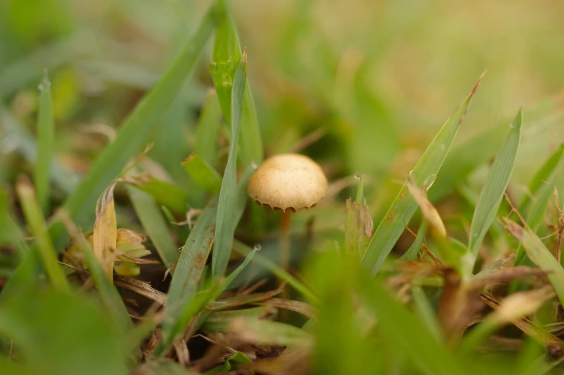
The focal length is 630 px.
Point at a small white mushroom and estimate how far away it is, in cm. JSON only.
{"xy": [287, 191], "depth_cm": 11.2}
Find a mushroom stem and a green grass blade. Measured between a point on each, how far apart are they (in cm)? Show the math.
Mushroom stem: at (285, 239), depth ~ 12.7 cm
Green grass blade: at (229, 179), depth ~ 11.6 cm
Difference across the image ~ 1.6 cm
Depth difference = 12.7 - 11.6 = 1.1 cm
Total distance = sqrt(difference across the image**2 + depth difference**2) = sqrt(1.6**2 + 1.1**2) = 1.9 cm
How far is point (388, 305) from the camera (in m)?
0.089
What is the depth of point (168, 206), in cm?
12.9
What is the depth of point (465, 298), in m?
0.097
